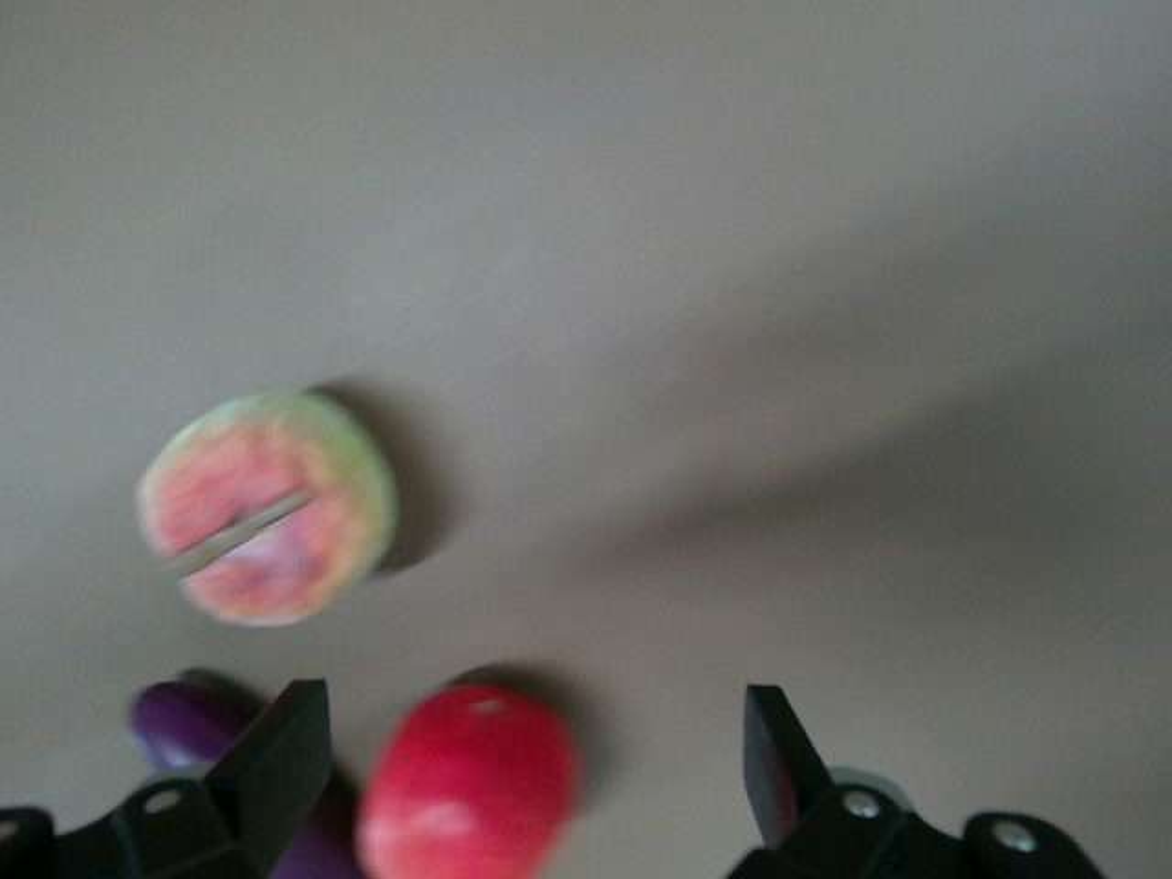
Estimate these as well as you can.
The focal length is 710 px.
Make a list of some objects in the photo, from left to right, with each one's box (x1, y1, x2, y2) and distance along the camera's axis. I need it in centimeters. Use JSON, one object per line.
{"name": "purple toy eggplant", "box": [130, 670, 364, 879], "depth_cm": 28.9}
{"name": "pink and green toy fruit", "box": [137, 392, 397, 626], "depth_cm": 21.8}
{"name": "red toy fruit", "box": [355, 683, 579, 879], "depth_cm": 22.6}

